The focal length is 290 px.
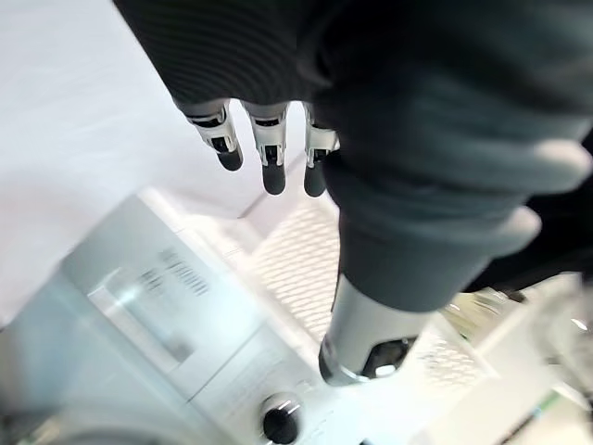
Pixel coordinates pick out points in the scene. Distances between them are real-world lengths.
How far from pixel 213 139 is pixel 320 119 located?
11.1cm

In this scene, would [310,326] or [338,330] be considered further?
[310,326]

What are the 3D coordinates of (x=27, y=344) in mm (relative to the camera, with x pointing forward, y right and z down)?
(308, -297, 113)

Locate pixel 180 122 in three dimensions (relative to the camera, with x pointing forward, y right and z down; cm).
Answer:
(74.0, -31.4, -29.9)

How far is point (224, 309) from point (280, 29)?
0.981 ft

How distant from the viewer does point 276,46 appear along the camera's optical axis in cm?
6.4

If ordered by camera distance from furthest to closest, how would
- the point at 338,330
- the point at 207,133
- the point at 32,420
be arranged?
the point at 32,420 → the point at 207,133 → the point at 338,330

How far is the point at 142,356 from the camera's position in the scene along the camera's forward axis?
12.39 inches

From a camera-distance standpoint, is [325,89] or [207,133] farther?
[207,133]

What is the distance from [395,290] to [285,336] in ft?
0.894

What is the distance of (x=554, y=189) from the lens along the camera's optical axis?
0.059 meters

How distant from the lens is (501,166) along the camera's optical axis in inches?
2.10

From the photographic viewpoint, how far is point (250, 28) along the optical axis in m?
0.062

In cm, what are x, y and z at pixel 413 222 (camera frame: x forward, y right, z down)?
(6.2, 2.4, -0.4)

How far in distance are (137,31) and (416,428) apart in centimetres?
42.9

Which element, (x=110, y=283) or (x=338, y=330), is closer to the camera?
(x=338, y=330)

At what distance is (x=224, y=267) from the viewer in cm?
32.1

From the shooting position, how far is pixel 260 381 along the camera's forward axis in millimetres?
323

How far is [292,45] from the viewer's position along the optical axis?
0.206ft

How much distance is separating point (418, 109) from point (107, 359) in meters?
0.382

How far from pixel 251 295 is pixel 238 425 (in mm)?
145

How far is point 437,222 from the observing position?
6.1 centimetres

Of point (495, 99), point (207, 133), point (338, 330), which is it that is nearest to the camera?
point (495, 99)
